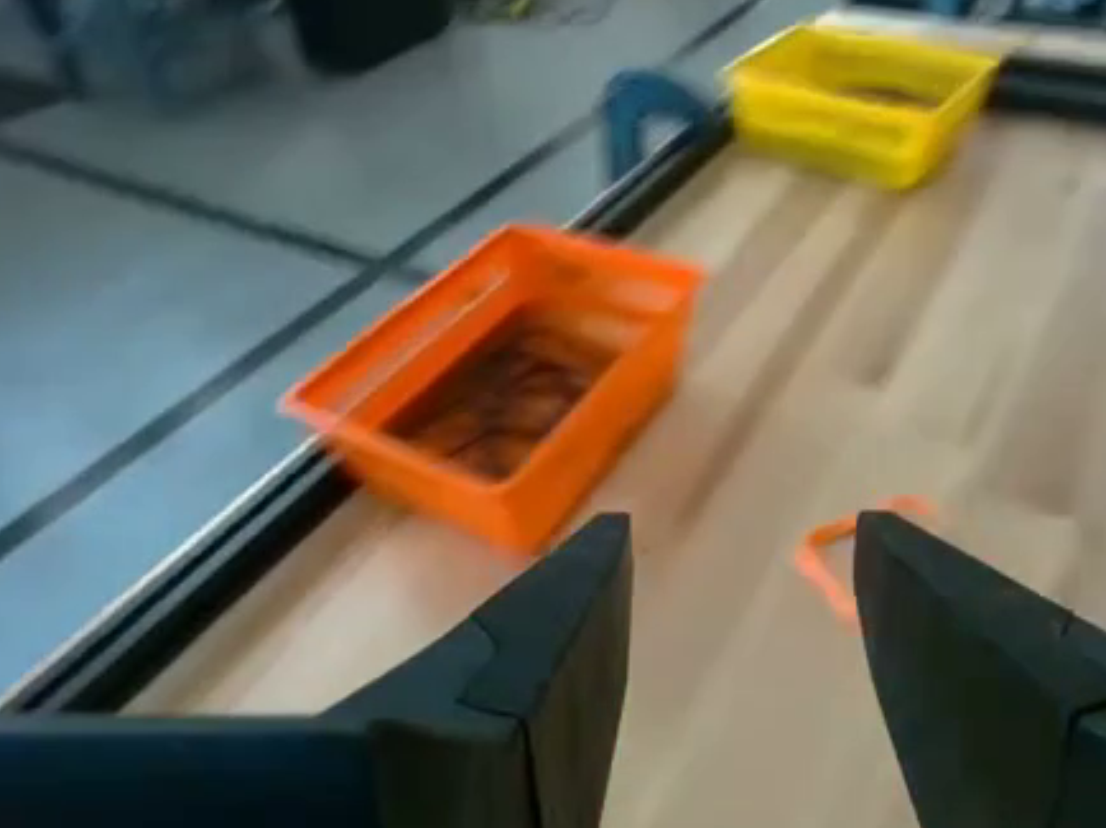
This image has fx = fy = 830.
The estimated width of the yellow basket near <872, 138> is 161mm.
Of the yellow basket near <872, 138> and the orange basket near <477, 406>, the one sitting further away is the yellow basket.
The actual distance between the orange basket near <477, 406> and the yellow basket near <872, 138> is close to 300mm.
